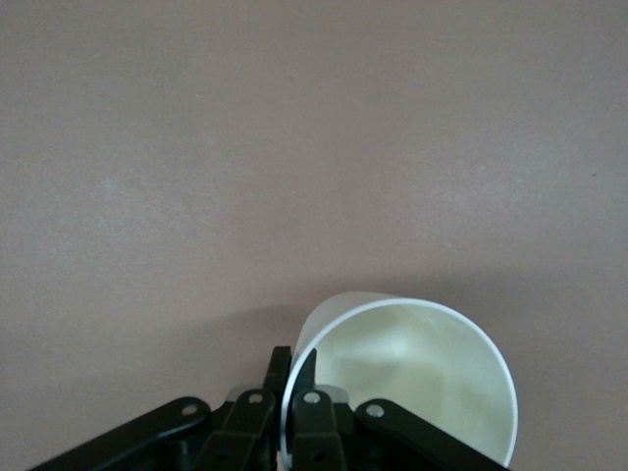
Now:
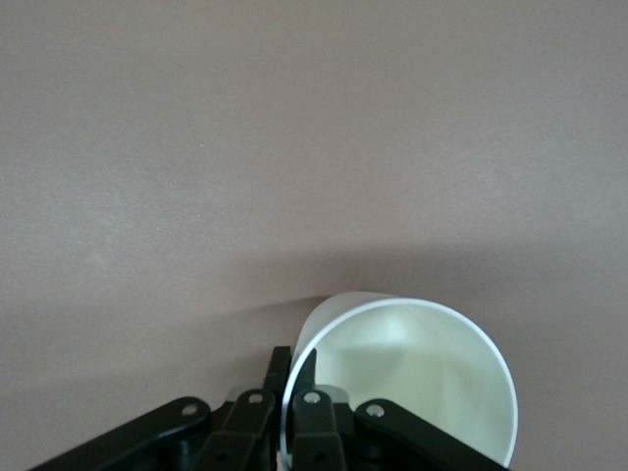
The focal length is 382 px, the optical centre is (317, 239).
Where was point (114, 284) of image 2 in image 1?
[120, 204]
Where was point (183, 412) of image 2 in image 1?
on the gripper
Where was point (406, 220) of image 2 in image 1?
[365, 161]
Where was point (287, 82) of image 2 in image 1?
[269, 46]
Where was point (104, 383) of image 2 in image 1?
[109, 286]
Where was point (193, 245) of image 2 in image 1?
[187, 175]
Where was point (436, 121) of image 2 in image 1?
[391, 81]
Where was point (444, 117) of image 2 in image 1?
[398, 78]
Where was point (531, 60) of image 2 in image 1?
[472, 34]
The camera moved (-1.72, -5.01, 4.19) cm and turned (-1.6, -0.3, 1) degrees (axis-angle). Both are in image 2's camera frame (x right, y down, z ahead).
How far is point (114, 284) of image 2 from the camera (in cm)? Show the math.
Match in image 1: (120, 204)
Lens distortion: small
Corrected for the turn = (120, 204) rotated by (1.6, 0.3, -1) degrees = (121, 197)
Shift in y = 197 - 284 = -87 px
Pixels from centre = 197 - 239 = -42 px
Depth = (focal length × move down - pixels from centre × move ahead) / shift = (382 × (-5.01) - (-42) × 4.19) / (-87) = (-1913.82 - (-175.98)) / (-87) = -1737.84 / (-87) = 20.0 cm
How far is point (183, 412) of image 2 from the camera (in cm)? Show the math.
Match in image 1: it moves with the camera, so can't triangulate
Estimated depth ≈ 10.9 cm
